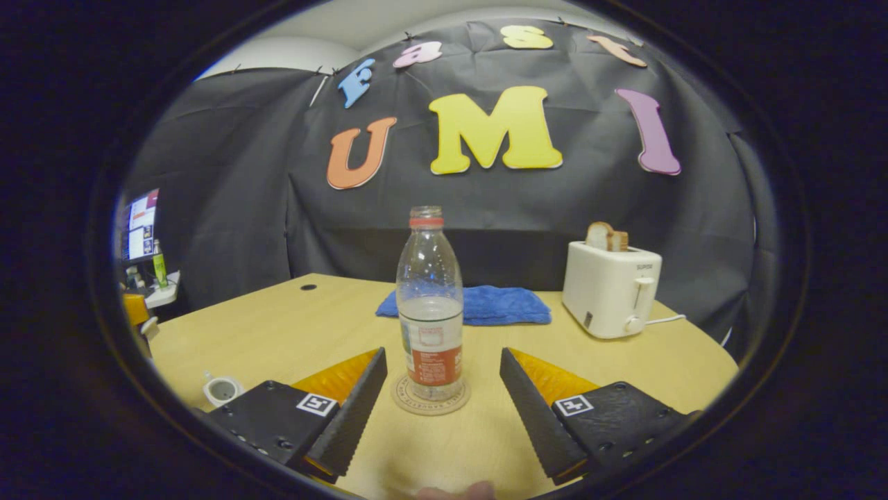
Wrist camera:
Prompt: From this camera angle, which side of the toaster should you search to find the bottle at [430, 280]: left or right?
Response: Left

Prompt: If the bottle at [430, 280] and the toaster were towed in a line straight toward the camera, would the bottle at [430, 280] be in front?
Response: Yes

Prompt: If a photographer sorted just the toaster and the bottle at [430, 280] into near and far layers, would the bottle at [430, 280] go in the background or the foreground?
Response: The foreground

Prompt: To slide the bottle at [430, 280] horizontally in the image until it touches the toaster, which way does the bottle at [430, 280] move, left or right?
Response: Right

